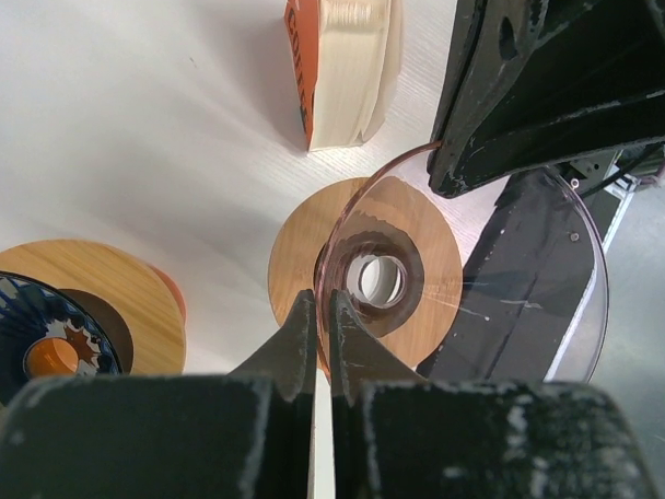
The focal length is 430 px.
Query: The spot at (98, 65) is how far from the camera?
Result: 351 millimetres.
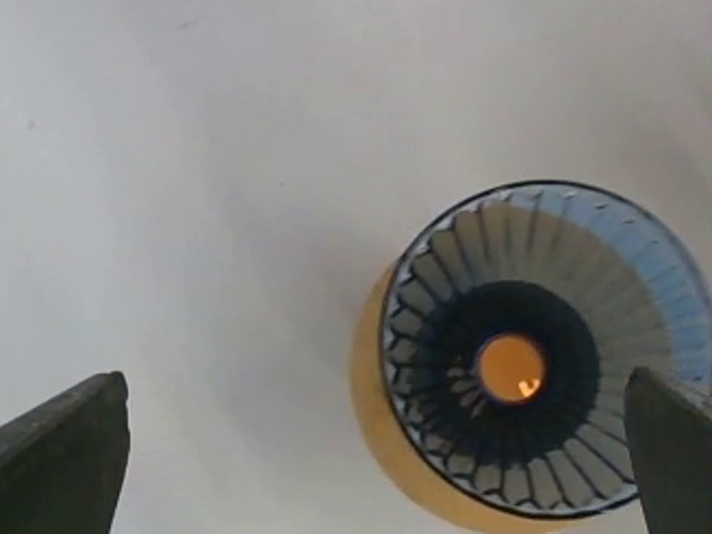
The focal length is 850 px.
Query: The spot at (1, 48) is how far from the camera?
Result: 509 millimetres.
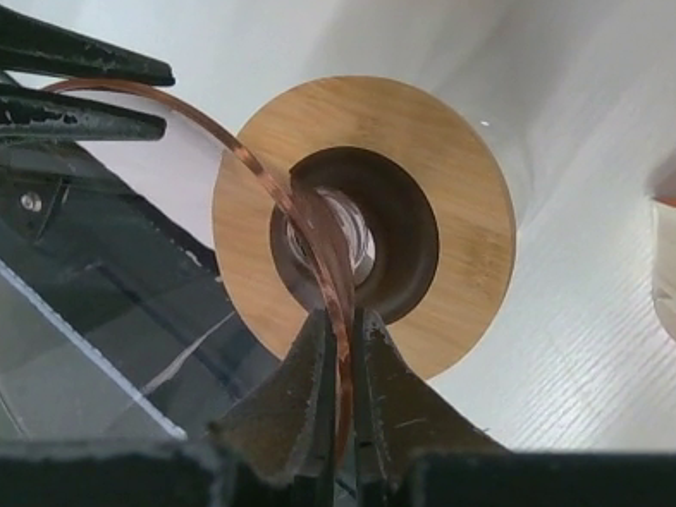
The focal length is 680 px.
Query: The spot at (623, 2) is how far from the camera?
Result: 324 millimetres.
